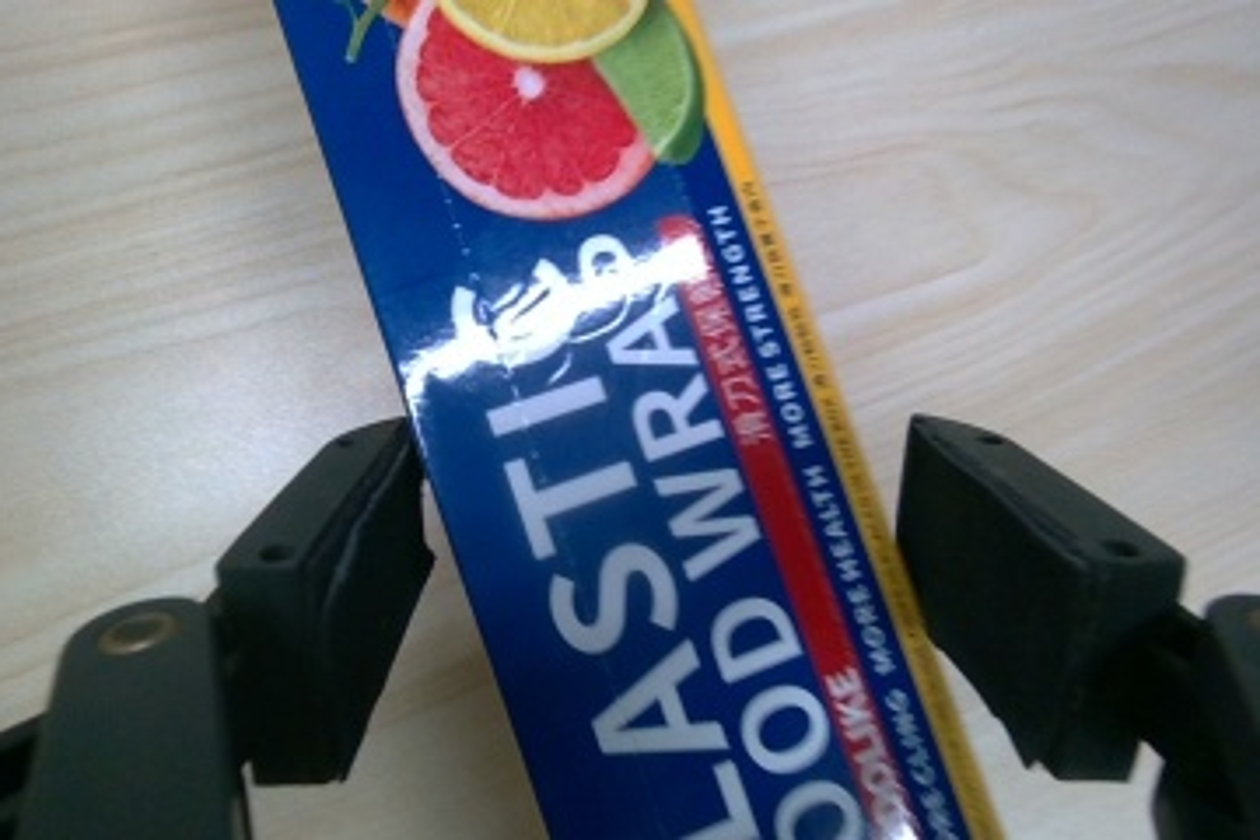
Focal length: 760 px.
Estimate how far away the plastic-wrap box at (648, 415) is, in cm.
8.3
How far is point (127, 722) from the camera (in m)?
0.054
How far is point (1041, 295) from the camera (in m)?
0.164
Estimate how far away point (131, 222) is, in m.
0.133
